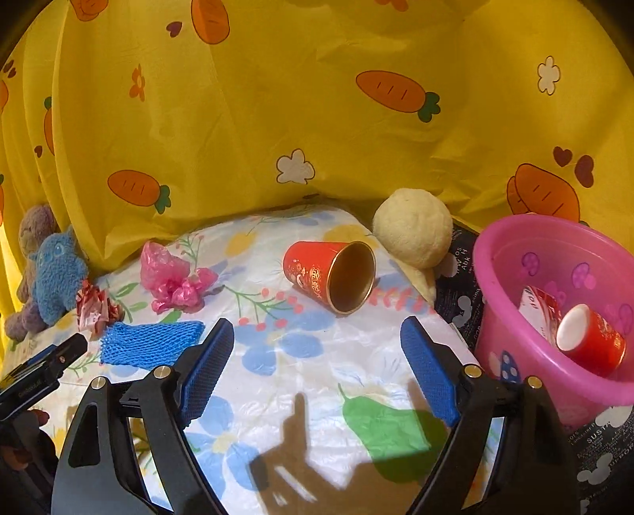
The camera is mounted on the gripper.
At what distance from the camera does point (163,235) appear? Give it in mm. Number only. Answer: 470
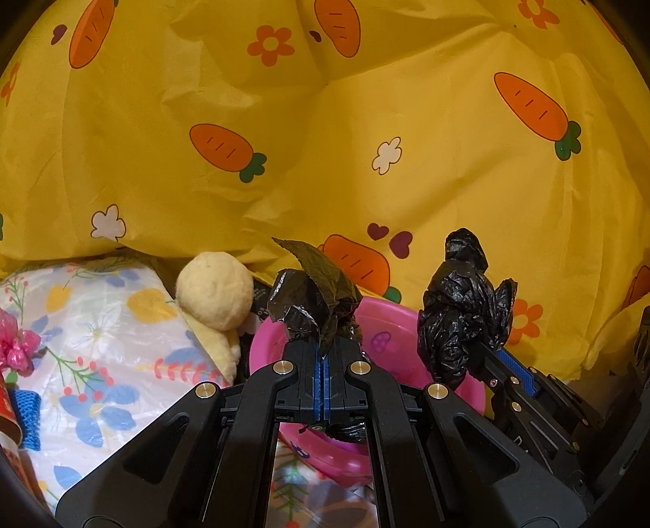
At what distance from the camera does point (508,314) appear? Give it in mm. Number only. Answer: 129
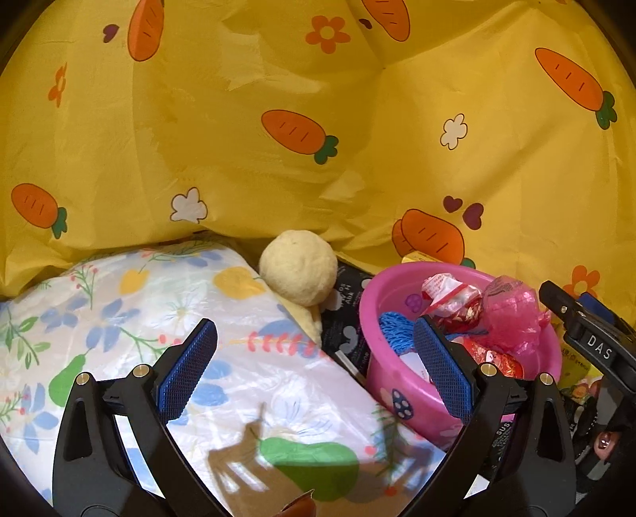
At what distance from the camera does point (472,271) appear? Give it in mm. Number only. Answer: 291
